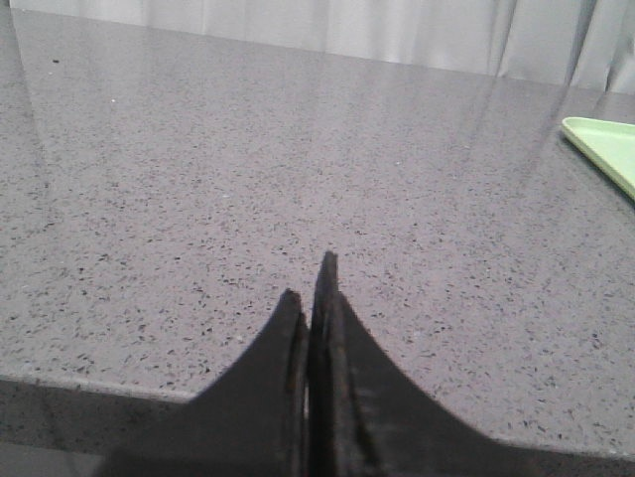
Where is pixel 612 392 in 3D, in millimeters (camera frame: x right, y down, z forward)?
(118, 70, 197)

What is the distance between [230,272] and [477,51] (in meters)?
0.616

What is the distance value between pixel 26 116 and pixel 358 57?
0.485 m

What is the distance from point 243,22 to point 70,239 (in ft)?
1.817

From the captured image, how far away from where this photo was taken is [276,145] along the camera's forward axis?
383 millimetres

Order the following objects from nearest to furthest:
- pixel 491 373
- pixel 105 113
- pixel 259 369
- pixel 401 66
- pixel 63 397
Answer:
pixel 259 369 < pixel 63 397 < pixel 491 373 < pixel 105 113 < pixel 401 66

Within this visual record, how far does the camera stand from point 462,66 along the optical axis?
0.728 metres

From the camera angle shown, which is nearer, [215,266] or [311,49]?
[215,266]

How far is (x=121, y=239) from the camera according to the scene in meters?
0.248

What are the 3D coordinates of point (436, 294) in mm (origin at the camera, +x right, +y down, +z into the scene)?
(58, 38, 239)

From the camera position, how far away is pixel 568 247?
0.294 m

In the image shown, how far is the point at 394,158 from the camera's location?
1.276 ft

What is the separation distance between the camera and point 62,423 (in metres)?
0.176

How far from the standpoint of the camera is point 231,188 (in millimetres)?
311

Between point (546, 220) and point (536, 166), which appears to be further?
point (536, 166)

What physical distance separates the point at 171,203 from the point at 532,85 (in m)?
0.594

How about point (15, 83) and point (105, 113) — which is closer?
point (105, 113)

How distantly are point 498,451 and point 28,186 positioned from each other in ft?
0.972

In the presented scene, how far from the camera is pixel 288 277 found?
23.7cm

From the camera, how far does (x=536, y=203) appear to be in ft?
1.129

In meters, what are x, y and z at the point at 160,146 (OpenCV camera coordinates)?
(-0.115, -0.051, 0.355)

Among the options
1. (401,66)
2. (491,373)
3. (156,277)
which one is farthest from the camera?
(401,66)

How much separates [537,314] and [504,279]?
0.027 meters
